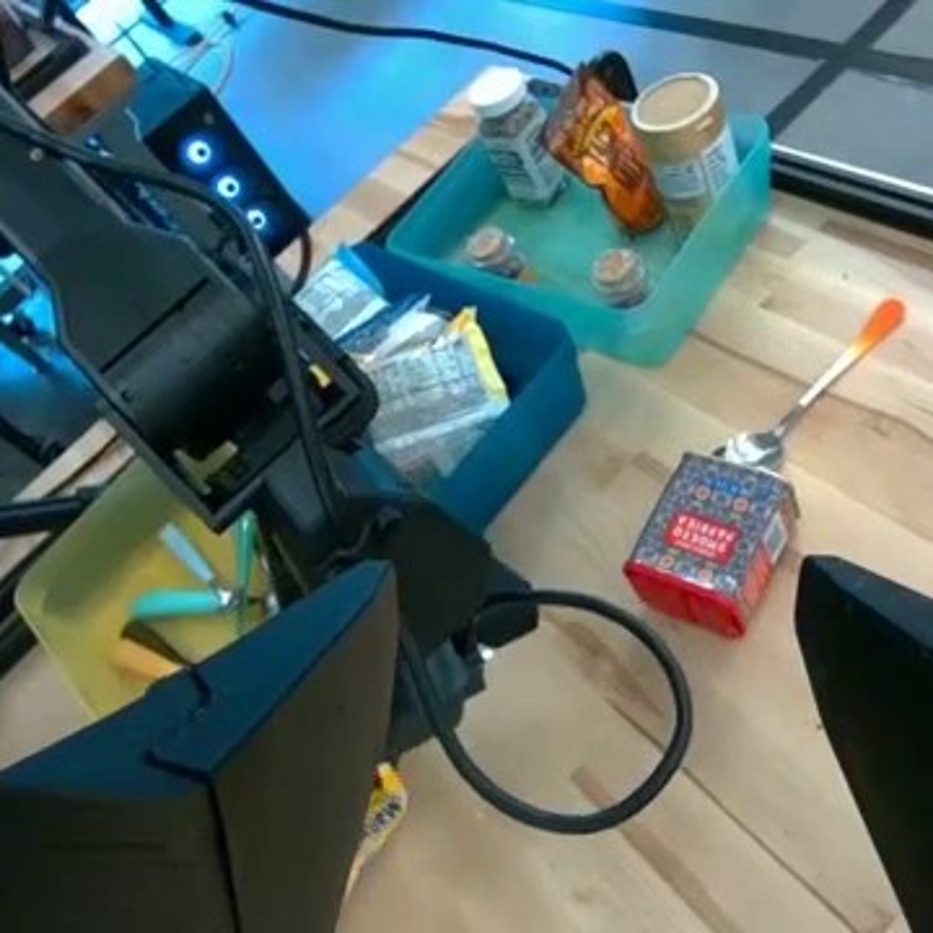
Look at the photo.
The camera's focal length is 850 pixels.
Q1. Assess: is the small red carton at (721, 527) narrow enough for a finger spread of 39 mm?
A1. Nope

Q2. From the camera's view, does the blue bin at (535, 353) sit to the right or to the left of the small red carton at (721, 527)?
A2. left

Q3. Across the image, toward the orange-handled spoon at (755, 449), which way does the blue bin at (535, 353) need to go? Left or right?
A3. right

Q4. To be placed on the blue bin at (535, 353), does the small red carton at (721, 527) have to go down or up in the frame?
A4. up

